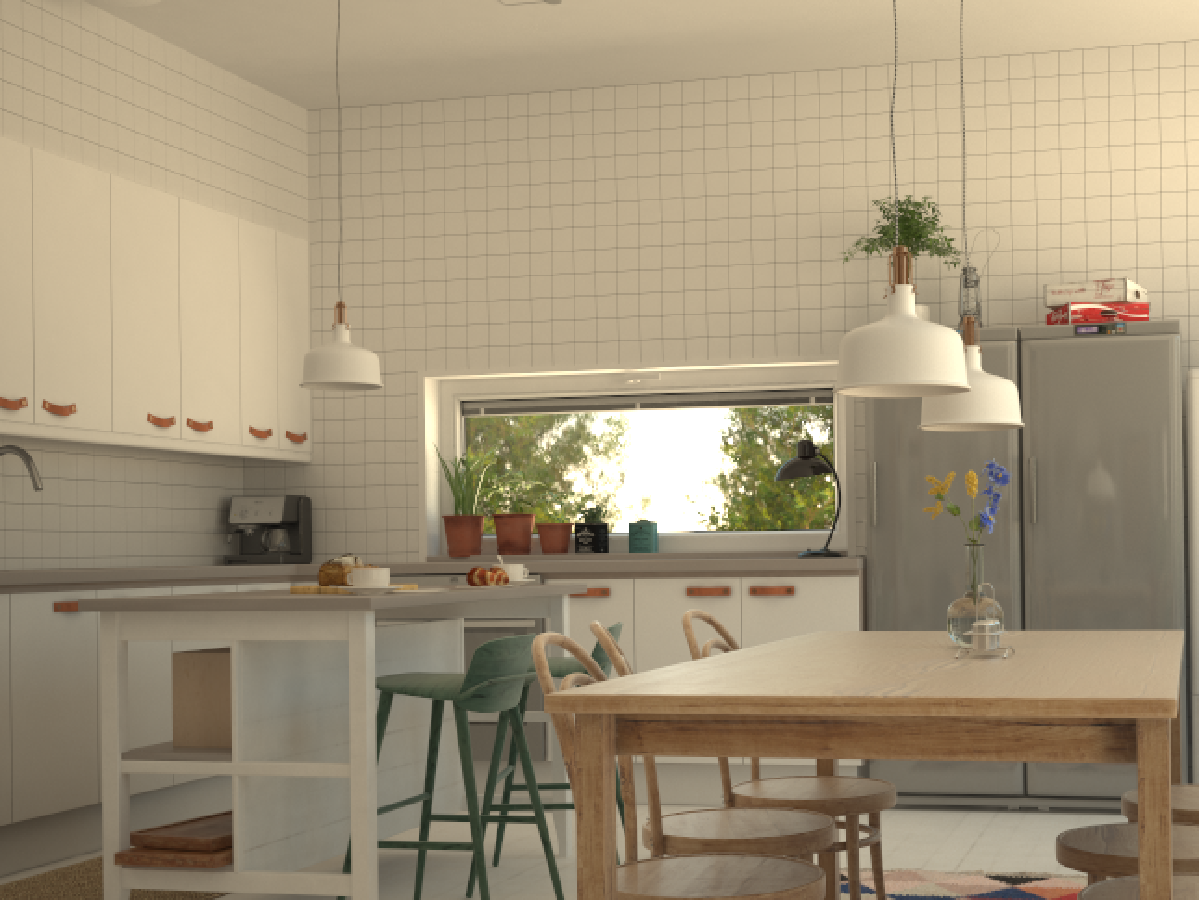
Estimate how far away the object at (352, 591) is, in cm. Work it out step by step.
Endpoints: (288, 589), (418, 588)
Real size ≈ 35.2 cm
Size in the image = √((418 − 288)² + (589 − 588)²) = 130 px
Focal length ≈ 1650 px
Depth = focal length × real size / size in the image = 1650 × 35.2 / 130 = 446.8 cm
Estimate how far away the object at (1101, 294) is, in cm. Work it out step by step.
Endpoints: (1044, 295), (1145, 288)
Real size ≈ 37.5 cm
Size in the image = √((1145 − 1044)² + (295 − 288)²) = 101 px
Depth = focal length × real size / size in the image = 1650 × 37.5 / 101 = 612.6 cm
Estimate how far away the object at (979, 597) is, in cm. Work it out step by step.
Endpoints: (989, 460), (988, 653)
Real size ≈ 39.8 cm
Size in the image = √((989 − 988)² + (653 − 460)²) = 193 px
Depth = focal length × real size / size in the image = 1650 × 39.8 / 193 = 340.3 cm
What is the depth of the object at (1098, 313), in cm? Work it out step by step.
Endpoints: (1046, 315), (1150, 311)
Real size ≈ 38.5 cm
Size in the image = √((1150 − 1046)² + (315 − 311)²) = 104 px
Depth = focal length × real size / size in the image = 1650 × 38.5 / 104 = 610.8 cm
